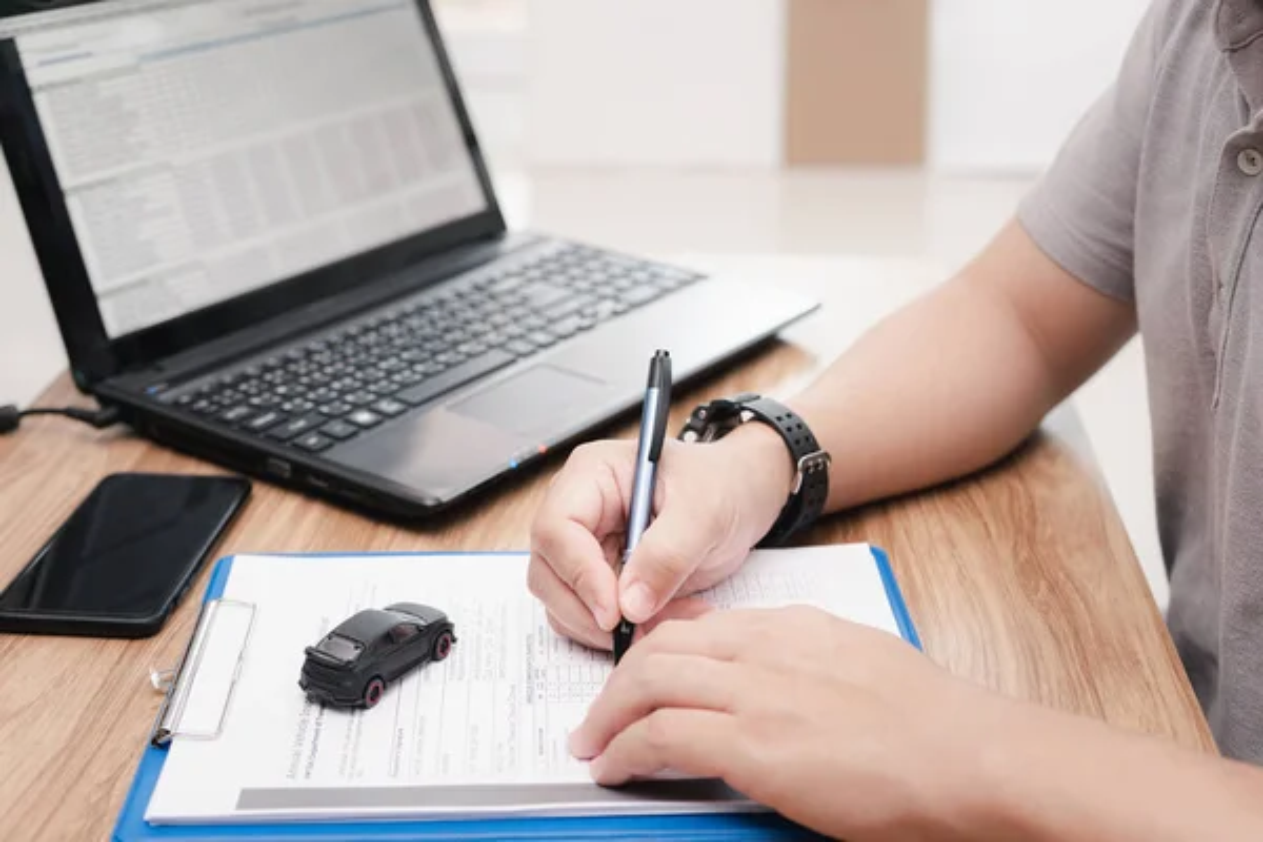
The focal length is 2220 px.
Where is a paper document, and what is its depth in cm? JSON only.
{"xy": [443, 704], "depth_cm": 88.3}
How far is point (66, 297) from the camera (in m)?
1.116
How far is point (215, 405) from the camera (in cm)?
110.9
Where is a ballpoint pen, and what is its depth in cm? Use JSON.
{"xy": [645, 472], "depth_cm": 96.9}
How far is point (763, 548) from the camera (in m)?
1.016
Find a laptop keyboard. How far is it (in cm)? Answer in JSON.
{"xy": [428, 348], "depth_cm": 118.1}
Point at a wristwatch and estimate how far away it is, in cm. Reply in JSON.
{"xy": [792, 438], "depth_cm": 104.8}
